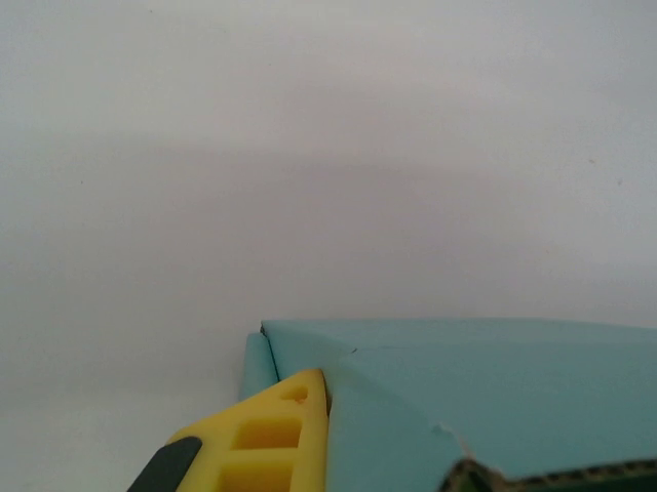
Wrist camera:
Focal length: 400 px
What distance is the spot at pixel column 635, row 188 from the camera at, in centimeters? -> Around 31.1 centimeters.
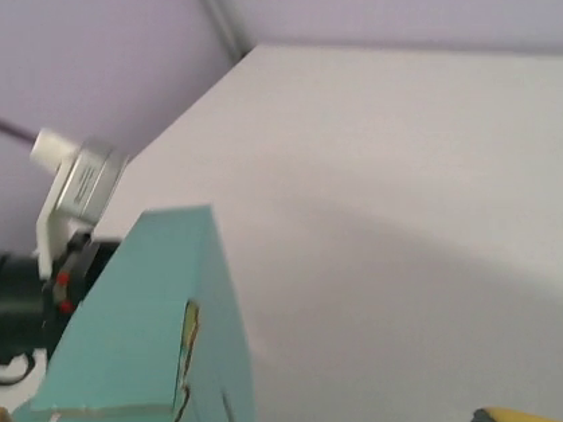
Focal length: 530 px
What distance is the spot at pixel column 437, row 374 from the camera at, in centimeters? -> Around 35.6 centimeters.
